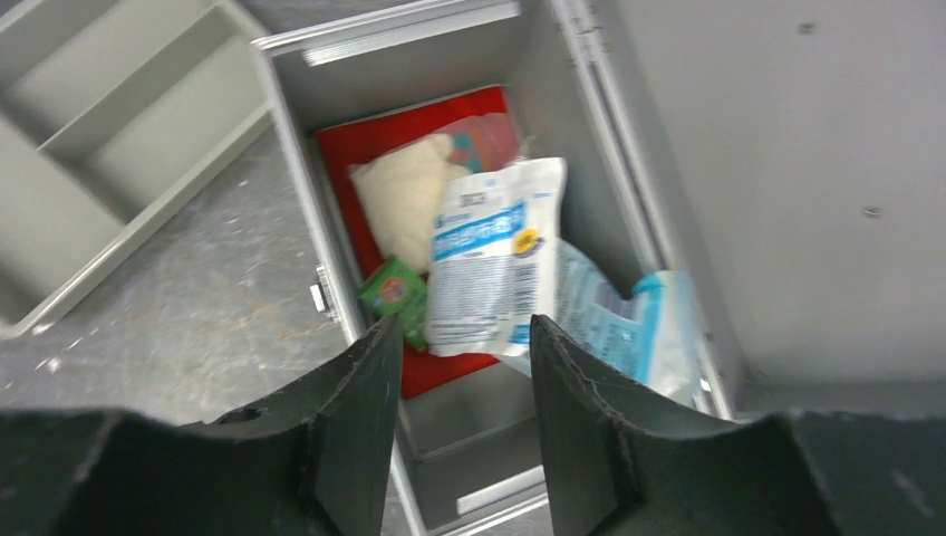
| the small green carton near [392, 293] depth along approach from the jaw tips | 3.8 inches |
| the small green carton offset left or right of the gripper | Left by 1.9 inches |
